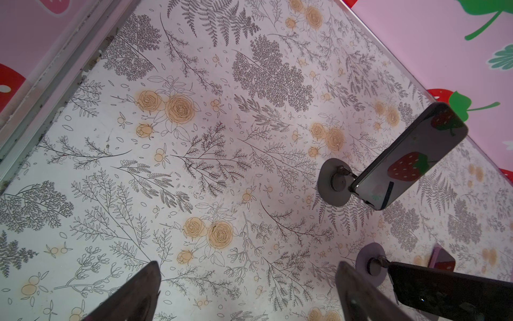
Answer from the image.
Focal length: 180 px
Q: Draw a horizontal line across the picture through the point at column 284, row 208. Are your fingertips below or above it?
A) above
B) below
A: B) below
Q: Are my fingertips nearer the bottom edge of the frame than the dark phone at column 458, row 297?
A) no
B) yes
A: A) no
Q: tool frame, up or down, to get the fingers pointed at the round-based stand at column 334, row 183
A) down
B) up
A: A) down
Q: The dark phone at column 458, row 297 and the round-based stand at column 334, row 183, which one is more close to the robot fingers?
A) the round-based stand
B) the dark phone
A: A) the round-based stand
